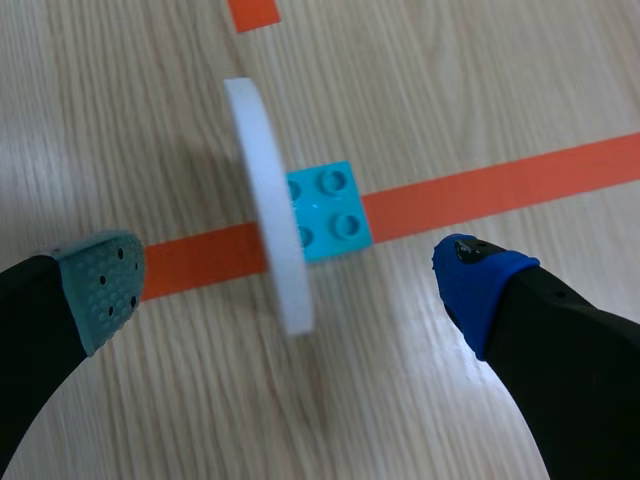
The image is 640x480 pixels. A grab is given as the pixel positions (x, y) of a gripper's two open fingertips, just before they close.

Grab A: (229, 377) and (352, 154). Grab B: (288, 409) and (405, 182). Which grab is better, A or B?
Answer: A

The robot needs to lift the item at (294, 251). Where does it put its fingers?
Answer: [[228, 236], [329, 213]]

